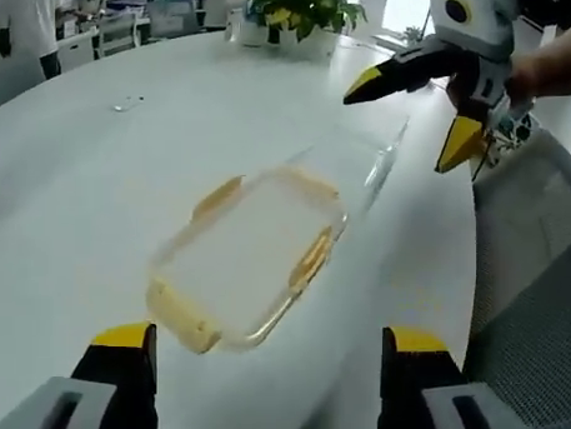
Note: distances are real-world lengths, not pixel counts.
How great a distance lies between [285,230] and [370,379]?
0.15 metres

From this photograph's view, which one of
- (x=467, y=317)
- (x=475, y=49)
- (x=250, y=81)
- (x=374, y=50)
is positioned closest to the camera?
(x=475, y=49)

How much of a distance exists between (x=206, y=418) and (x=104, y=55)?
11.239 ft

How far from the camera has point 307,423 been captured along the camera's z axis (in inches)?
5.26

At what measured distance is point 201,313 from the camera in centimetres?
17.7

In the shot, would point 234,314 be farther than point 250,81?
No

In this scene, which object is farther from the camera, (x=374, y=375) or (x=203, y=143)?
(x=203, y=143)

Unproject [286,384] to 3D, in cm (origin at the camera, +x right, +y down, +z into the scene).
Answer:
(0.2, 11.5, 15.2)

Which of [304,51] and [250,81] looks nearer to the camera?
[250,81]

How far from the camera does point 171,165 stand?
0.29 m

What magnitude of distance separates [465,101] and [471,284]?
188 millimetres

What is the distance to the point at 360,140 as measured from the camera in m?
0.40

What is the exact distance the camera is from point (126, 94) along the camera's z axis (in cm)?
43.7

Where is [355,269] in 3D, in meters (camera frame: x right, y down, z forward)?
(0.062, 0.049, 0.227)

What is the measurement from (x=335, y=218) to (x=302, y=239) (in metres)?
0.05

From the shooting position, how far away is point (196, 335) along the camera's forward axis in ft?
0.52

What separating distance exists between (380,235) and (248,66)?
22.69 inches

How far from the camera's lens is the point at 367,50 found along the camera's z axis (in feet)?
4.03

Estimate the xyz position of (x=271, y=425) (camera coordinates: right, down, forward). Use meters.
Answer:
(-0.007, 0.136, 0.130)

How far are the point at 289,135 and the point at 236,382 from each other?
31.8cm

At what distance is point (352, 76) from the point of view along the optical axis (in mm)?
683

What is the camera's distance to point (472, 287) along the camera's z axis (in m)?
0.23

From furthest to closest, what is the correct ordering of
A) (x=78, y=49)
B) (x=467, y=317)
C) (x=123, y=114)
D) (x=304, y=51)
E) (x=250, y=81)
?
(x=78, y=49) > (x=304, y=51) > (x=250, y=81) > (x=123, y=114) > (x=467, y=317)
